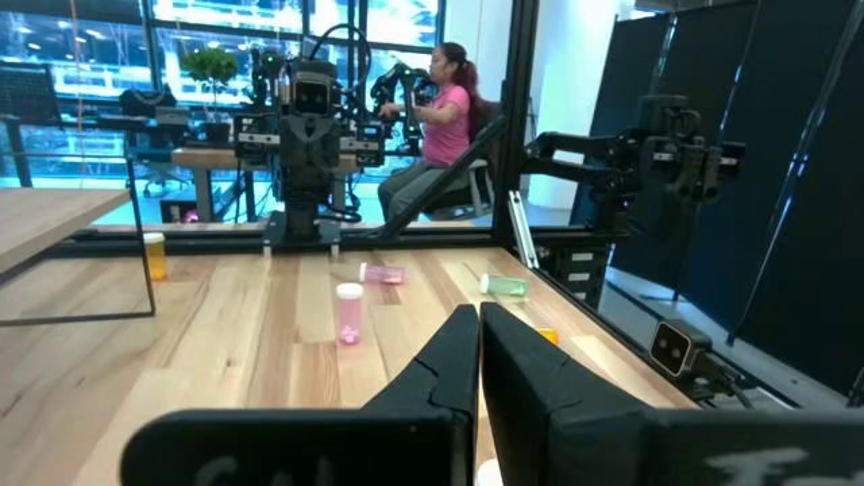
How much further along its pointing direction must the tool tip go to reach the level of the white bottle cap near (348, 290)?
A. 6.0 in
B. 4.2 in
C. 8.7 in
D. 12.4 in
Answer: D
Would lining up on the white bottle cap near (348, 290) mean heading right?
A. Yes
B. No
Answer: B
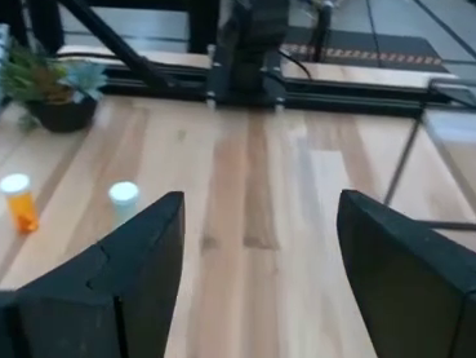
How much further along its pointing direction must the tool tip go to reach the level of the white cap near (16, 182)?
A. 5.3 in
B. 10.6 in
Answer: B
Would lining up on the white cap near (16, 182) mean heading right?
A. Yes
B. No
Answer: B
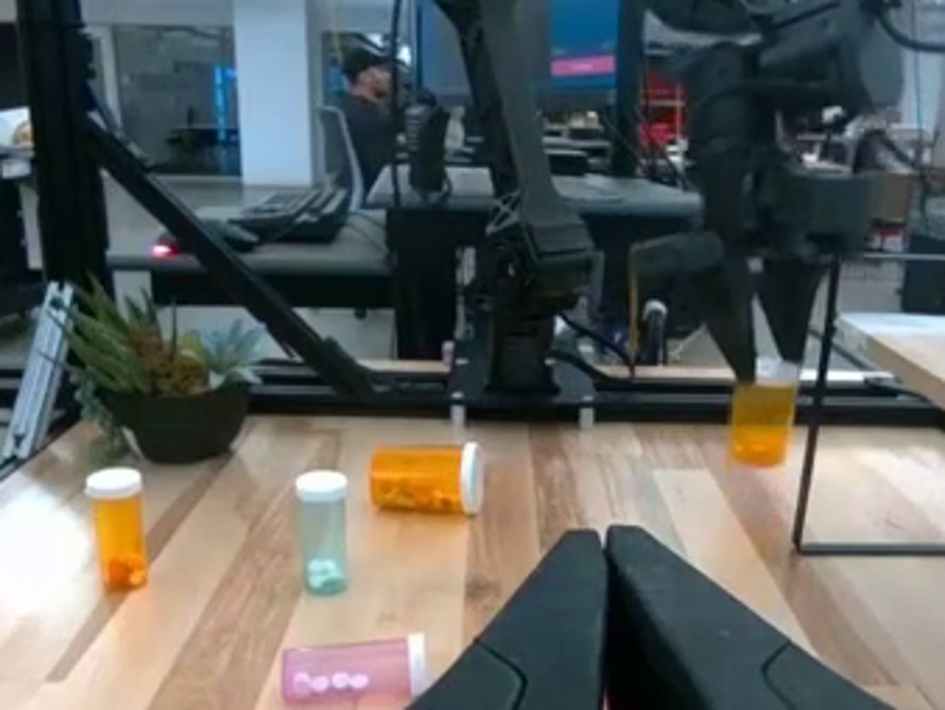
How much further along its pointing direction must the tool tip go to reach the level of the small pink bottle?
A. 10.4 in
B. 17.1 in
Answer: A
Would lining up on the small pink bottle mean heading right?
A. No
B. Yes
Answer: A
